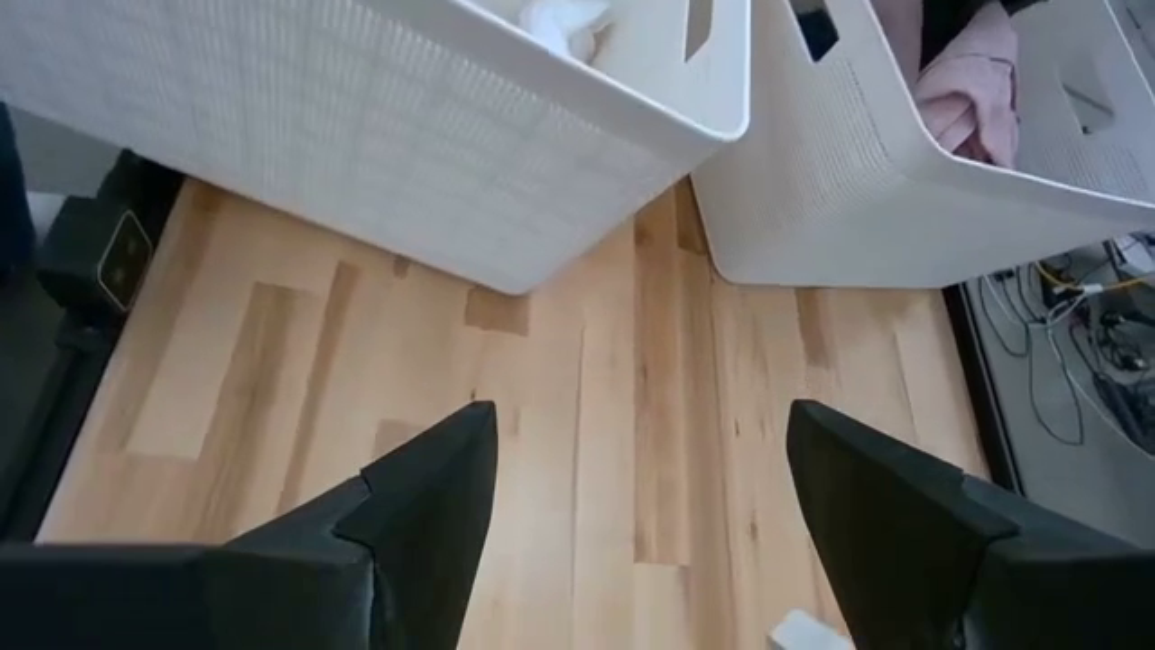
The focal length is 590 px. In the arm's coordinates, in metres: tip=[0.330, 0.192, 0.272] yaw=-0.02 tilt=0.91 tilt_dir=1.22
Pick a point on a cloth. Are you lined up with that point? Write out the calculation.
Cloth: pixel (964, 89)
Going straight down, the gripper lands at: (417, 564)
Offset right in the picture ≈ 0.299 m
Offset up in the picture ≈ 0.301 m
Picture right, in the arm's axes = (cos(yaw), sin(yaw)) = (cos(-0.02), sin(-0.02)) = (1.000, -0.020)
Picture up, in the arm's axes = (-sin(yaw), cos(yaw)) = (0.020, 1.000)
Move = offset right × picture right + offset up × picture up = 0.299 × (1.000, -0.020) + 0.301 × (0.020, 1.000) = (0.305, 0.295) m
Goal = tip + move = (0.330, 0.192) + (0.305, 0.295) = (0.635, 0.487) m
Length of the move = √(0.305² + 0.295²) = 0.424 m
Lined up (within 0.02 m)? 0.424 ≥ 0.02, so no
